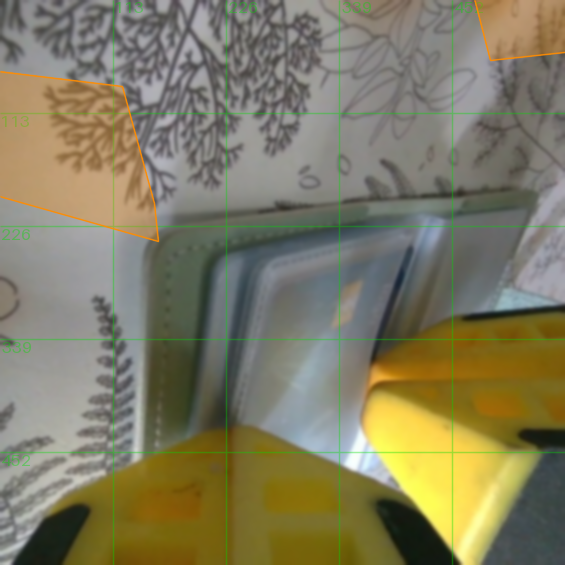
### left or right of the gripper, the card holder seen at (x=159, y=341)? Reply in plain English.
In this image, the card holder seen at (x=159, y=341) sits on the gripper's left.

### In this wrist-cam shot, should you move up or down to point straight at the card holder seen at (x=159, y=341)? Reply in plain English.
In the gripper's camera frame, the direction toward the card holder seen at (x=159, y=341) is up.

